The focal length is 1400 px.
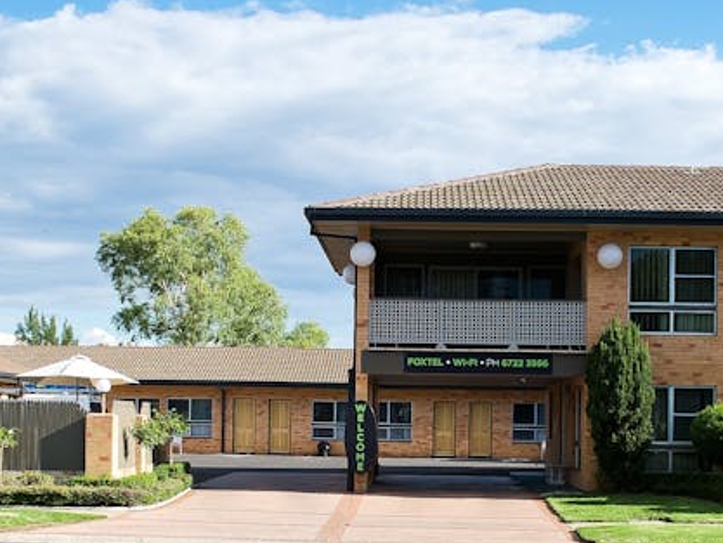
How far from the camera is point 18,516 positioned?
67.5ft

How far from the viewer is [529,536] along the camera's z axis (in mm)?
20122

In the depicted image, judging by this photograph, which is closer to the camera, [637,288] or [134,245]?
[637,288]

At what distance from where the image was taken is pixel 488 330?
29651 millimetres

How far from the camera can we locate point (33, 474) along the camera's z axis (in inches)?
1042

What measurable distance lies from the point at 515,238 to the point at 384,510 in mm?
8635

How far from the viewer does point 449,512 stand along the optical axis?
81.2 feet

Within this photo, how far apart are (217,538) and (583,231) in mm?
13375

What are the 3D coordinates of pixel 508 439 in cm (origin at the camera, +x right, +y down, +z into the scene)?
(515, 587, 4924)

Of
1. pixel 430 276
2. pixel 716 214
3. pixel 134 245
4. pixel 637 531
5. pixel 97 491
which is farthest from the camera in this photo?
pixel 134 245

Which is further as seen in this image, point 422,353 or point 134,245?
point 134,245

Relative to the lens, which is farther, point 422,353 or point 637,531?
point 422,353

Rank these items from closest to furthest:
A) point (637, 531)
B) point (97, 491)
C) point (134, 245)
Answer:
1. point (637, 531)
2. point (97, 491)
3. point (134, 245)

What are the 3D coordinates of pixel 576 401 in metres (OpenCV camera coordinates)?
(4.90, 2.96, 32.03)

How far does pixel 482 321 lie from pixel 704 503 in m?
6.53

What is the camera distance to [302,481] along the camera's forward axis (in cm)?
3278

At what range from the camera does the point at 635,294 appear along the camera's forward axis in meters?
29.6

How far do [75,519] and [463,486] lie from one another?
13.3 meters

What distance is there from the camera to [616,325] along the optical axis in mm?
28182

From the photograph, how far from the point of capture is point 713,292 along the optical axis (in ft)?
96.7

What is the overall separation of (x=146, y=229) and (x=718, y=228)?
4427 centimetres

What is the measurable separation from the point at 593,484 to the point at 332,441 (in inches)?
882

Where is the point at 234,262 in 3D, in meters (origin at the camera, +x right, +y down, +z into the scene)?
(-6.37, -0.44, 70.51)
